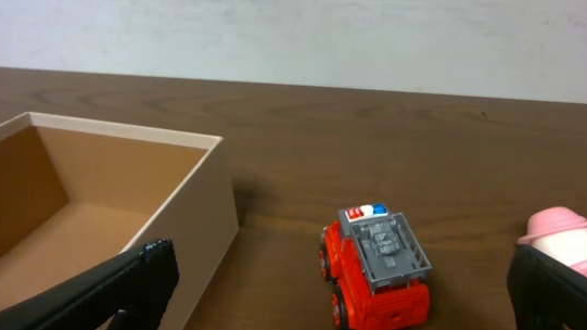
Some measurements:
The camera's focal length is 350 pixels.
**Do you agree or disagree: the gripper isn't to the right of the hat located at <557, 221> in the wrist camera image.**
agree

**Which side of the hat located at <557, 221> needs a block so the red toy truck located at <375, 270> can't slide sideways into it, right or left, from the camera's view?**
left

